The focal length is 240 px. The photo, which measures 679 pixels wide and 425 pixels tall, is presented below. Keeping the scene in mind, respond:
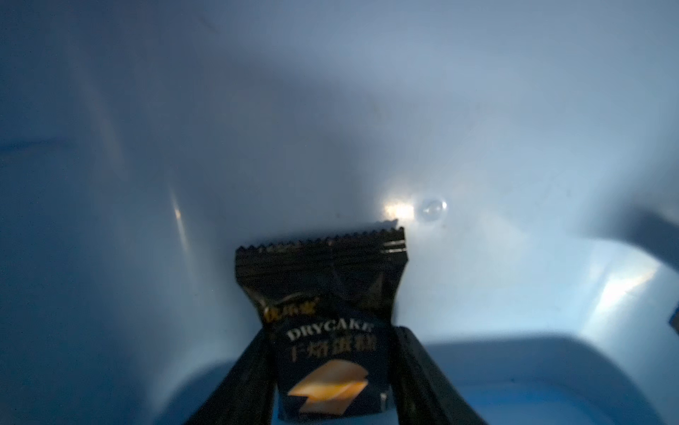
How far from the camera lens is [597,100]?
74mm

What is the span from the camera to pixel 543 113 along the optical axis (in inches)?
2.96

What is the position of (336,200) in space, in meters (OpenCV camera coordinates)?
(0.000, -0.003, 0.087)

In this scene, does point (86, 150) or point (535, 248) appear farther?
point (535, 248)

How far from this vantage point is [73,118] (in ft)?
0.223

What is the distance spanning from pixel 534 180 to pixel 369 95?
6.4 centimetres

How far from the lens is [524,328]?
0.107 meters

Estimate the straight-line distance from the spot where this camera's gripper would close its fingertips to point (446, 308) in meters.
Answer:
0.049

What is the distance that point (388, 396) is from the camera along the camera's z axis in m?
0.087

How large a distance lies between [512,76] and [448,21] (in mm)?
25

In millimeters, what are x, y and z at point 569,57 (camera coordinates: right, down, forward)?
(69, -42, 70)

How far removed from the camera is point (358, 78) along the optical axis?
71mm

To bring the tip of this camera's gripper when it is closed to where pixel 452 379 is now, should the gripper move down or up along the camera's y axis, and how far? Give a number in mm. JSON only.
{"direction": "down", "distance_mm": 28}

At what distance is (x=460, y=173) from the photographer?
0.082m

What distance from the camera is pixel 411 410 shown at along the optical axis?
0.070 meters

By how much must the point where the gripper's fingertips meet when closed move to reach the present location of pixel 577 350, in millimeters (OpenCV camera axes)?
(111, 11, 14)

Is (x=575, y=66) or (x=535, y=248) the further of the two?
(x=535, y=248)

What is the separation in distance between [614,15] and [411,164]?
0.067 meters

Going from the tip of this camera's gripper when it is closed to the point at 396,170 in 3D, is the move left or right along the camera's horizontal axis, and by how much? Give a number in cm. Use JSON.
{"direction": "right", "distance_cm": 2.1}

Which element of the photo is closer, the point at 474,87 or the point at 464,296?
the point at 474,87

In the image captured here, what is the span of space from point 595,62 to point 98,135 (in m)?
0.149

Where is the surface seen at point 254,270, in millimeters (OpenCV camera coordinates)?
(-27, 20, 80)

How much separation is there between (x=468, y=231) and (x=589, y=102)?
51 mm

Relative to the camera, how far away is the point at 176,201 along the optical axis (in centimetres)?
8.0

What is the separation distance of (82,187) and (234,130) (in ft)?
0.164
